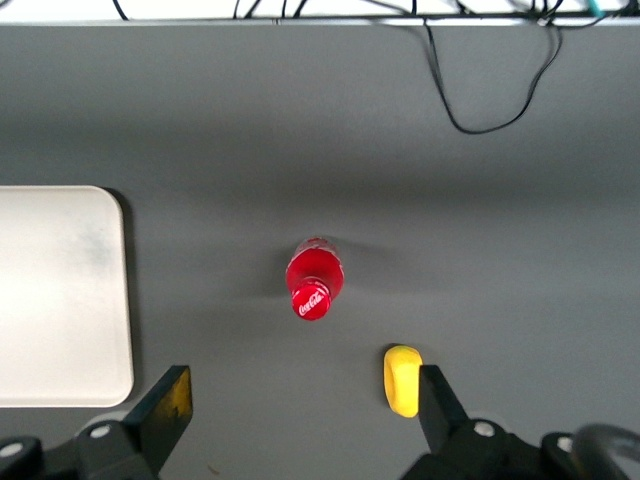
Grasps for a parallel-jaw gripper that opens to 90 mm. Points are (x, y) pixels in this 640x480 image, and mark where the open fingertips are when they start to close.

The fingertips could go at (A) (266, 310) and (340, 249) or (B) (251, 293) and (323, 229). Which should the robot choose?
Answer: A

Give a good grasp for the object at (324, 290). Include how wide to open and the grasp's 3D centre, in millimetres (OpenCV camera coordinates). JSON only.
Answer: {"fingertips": [[281, 278], [346, 286]], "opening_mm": 50, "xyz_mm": [-8, 32, 296]}

